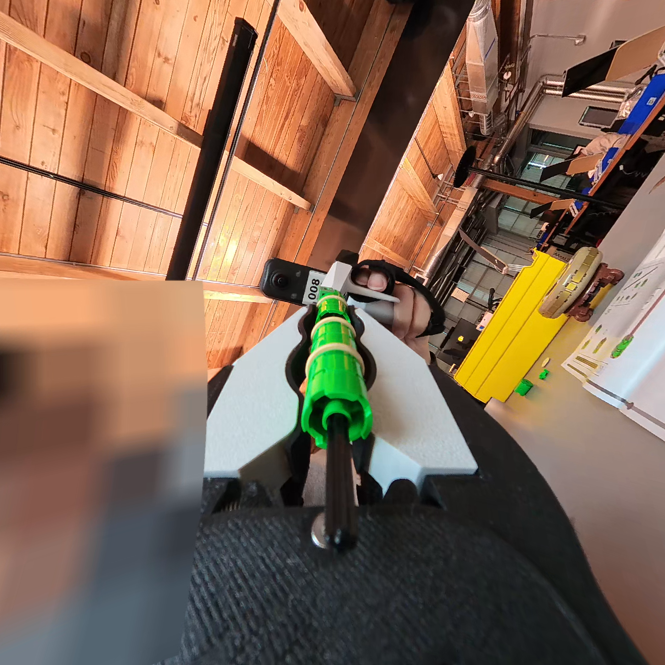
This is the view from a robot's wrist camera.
(1) Estimate depth: the instruction booklet at pixel (637,321).
Solution: Around 7.6 inches.
(2) Let me know the depth of the green bamboo stalk at pixel (334,363).
Solution: Around 3.0 inches.
(3) From where this photo was taken, how far away is the black axle at pixel (338,480)?
Solution: Around 2.2 inches.
(4) how far the instruction booklet at pixel (637,321) from the black axle at pixel (338,480)
Solution: Around 9.9 inches.
